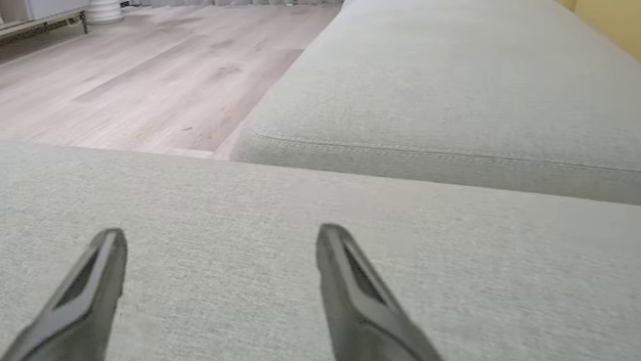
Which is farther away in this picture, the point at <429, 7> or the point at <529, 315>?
the point at <429, 7>

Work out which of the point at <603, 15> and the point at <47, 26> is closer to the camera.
the point at <603, 15>

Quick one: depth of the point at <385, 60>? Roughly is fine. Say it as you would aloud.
seven hundred forty-eight millimetres

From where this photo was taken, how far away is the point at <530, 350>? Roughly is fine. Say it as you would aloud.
two hundred thirty-six millimetres

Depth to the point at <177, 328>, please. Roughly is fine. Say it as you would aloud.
two hundred twenty-nine millimetres

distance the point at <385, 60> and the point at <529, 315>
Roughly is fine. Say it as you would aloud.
five hundred forty-eight millimetres

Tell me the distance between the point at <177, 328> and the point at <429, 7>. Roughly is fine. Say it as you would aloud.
one thousand twenty-seven millimetres

